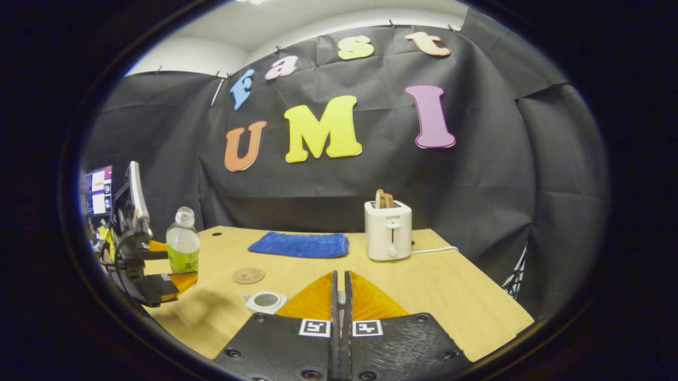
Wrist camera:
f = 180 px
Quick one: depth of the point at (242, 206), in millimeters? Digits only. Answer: 873
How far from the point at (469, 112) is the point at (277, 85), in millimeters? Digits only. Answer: 1014
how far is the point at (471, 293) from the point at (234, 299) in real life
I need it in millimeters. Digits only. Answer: 488
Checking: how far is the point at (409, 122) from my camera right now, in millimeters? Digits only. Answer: 586
